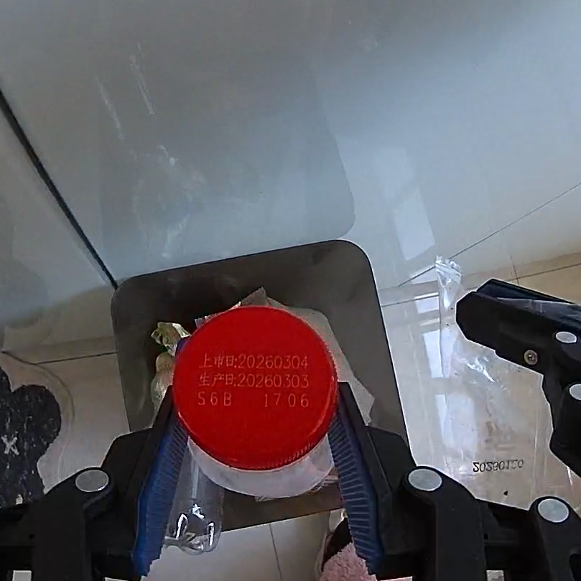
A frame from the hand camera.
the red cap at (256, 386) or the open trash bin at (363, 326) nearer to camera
the red cap
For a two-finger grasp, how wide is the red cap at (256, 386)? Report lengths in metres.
roughly 0.036 m
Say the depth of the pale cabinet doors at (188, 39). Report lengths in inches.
roughly 4.1 in
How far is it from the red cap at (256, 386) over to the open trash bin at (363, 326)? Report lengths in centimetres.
roughly 25.8 cm
